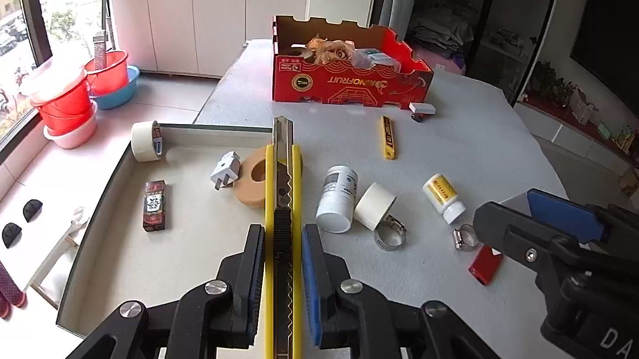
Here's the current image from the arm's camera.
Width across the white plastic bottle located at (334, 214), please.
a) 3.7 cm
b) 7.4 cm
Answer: a
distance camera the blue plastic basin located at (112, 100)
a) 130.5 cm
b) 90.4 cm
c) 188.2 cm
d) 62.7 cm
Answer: a
